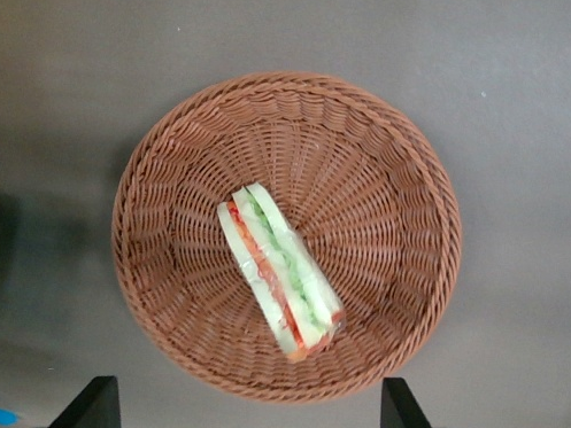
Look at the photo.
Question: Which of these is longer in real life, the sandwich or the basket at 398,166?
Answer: basket

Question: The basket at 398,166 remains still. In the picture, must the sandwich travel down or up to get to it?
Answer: up

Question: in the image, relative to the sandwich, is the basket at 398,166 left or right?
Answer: right

